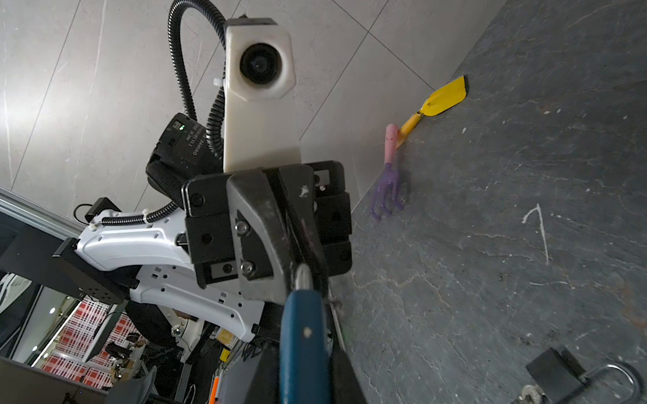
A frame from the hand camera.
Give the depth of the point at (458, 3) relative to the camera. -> 0.672 m
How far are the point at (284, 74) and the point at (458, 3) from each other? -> 0.693 m
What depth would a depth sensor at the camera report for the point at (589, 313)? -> 0.285 m
